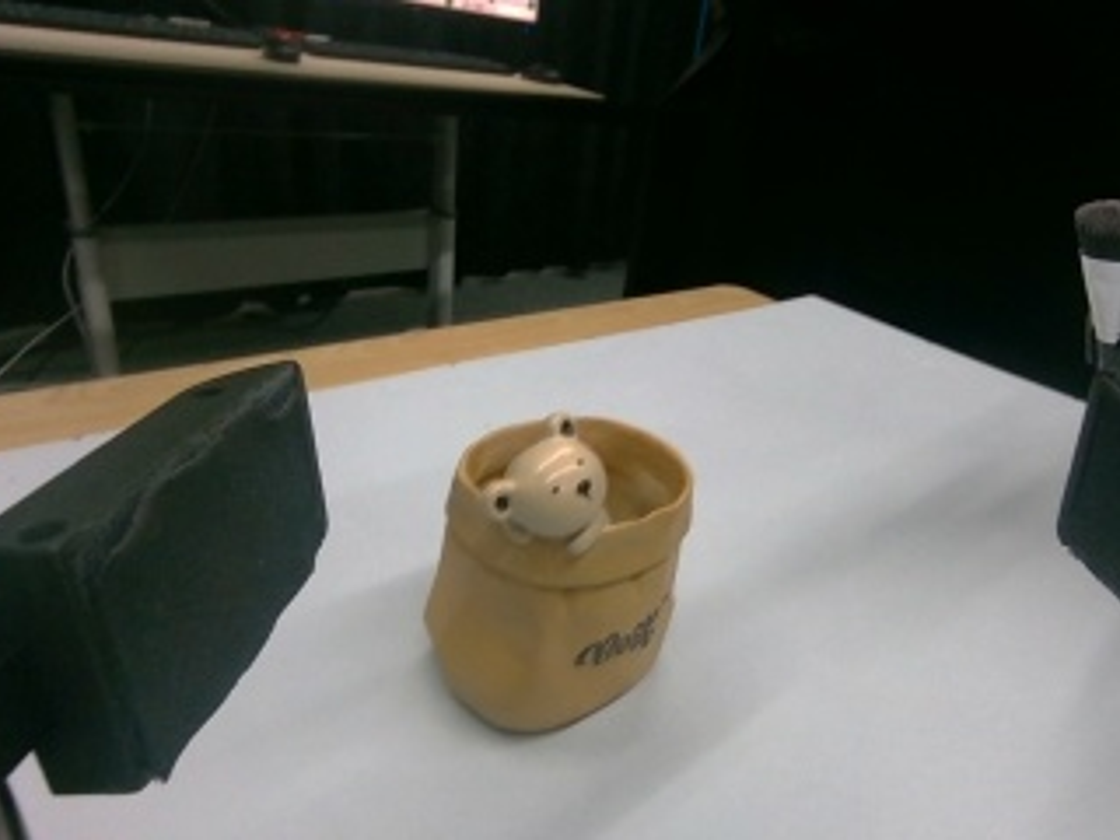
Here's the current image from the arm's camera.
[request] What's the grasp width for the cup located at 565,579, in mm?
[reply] Maybe 77 millimetres.
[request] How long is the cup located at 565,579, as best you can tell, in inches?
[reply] It's 4.2 inches long.
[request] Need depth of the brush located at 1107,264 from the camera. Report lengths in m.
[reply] It's 0.241 metres away.
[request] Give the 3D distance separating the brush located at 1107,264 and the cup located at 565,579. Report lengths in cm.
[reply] approx 19.7 centimetres
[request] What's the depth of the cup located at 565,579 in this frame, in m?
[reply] Its depth is about 0.219 metres.
